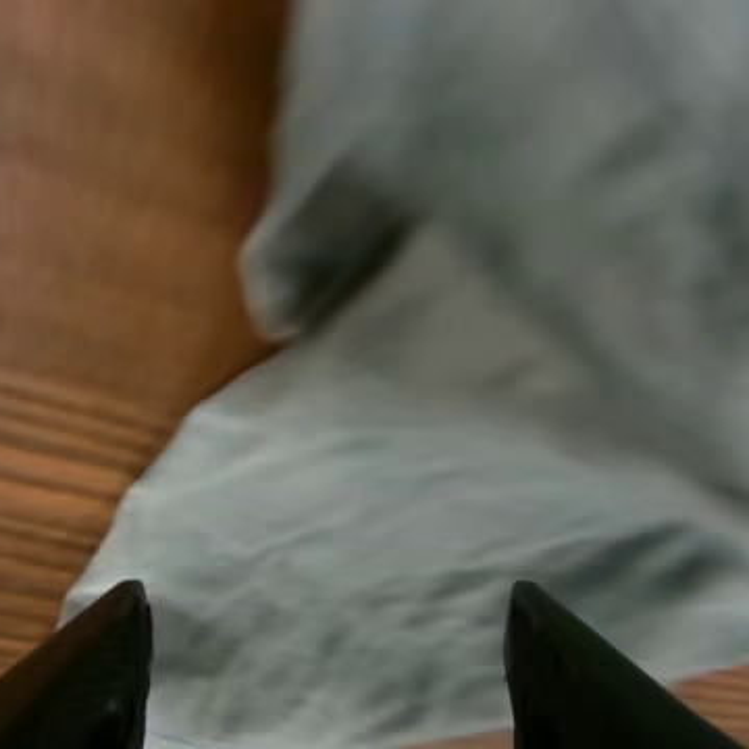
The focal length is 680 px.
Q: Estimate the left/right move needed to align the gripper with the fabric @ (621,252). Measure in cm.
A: My estimate is 5.1 centimeters right.
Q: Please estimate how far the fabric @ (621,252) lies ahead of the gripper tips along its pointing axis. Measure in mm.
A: About 44 millimeters, forward only.
